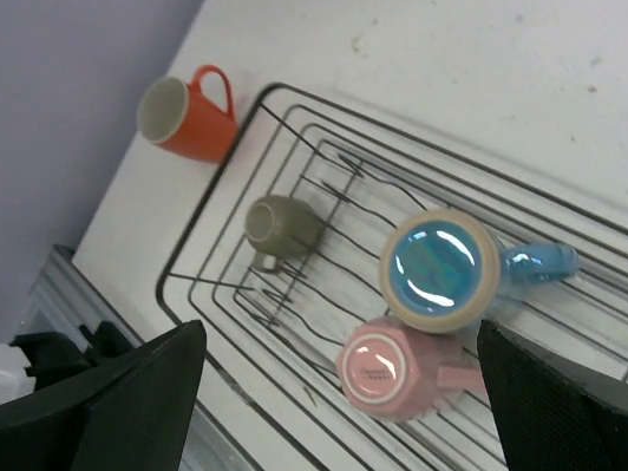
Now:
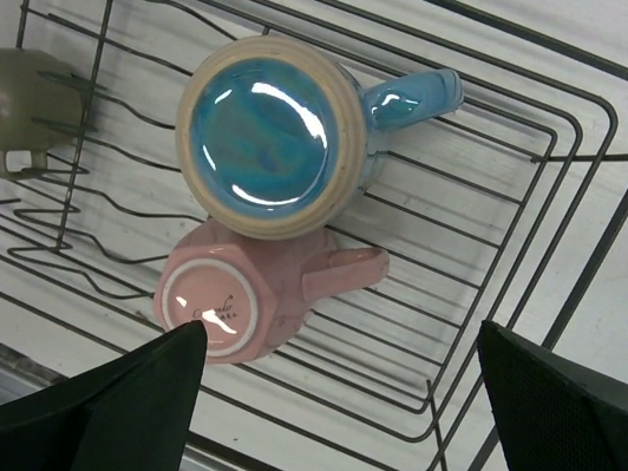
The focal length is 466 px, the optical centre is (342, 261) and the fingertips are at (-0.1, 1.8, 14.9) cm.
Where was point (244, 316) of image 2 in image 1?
[394, 380]
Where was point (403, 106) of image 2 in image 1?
[530, 264]
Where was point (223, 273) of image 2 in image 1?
[389, 346]
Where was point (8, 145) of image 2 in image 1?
[269, 251]
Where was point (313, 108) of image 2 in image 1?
[469, 253]
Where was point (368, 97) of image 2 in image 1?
[506, 253]
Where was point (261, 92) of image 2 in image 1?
[439, 239]
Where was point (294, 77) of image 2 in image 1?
[461, 233]
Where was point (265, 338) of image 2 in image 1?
[403, 400]
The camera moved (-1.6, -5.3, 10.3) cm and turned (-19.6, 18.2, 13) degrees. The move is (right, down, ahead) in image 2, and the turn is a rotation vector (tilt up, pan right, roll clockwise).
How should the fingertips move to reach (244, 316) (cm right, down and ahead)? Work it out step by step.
Same point in image 1: (394, 380)
Lens distortion: small
Corrected for the turn = (394, 380) rotated by (19.6, -18.2, -13) degrees = (252, 221)
Disparity in y = 221 - 316 = -95 px
Pixels from centre = 221 - 261 = -40 px
Depth = (focal length · move down - pixels from centre · move ahead) / disparity = (466 · (-5.3) - (-40) · 10.3) / (-95) = (-2469.8 - (-412)) / (-95) = -2057.8 / (-95) = 21.7 cm
Right of the camera = (x - centre x) · depth / focal length = (244 - 342) · 21.7 / 466 = -4.6 cm
Down from the camera = (y - centre y) · depth / focal length = (316 - 261) · 21.7 / 466 = 2.6 cm
Offset = (right, down, depth) - fingertips = (-4.6, 2.6, 21.7) - (-0.1, 1.8, 14.9) = (-4.5, 0.8, 6.8) cm
Between the fingers? no
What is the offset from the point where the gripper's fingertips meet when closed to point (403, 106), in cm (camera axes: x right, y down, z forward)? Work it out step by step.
Same point in image 1: (530, 264)
Lens distortion: small
Corrected for the turn = (530, 264) rotated by (19.6, -18.2, -13) degrees = (357, 78)
Disparity in x = 357 - 403 = -46 px
Pixels from centre = 357 - 342 = 15 px
Depth = (focal length · move right - pixels from centre · move ahead) / disparity = (466 · (-1.6) - 15 · 10.3) / (-46) = (-745.6 - 154.5) / (-46) = -900.1 / (-46) = 19.6 cm
Right of the camera = (x - centre x) · depth / focal length = (403 - 342) · 19.6 / 466 = 2.6 cm
Down from the camera = (y - centre y) · depth / focal length = (106 - 261) · 19.6 / 466 = -6.5 cm
Offset = (right, down, depth) - fingertips = (2.6, -6.5, 19.6) - (-0.1, 1.8, 14.9) = (2.7, -8.3, 4.7) cm
Between the fingers? no
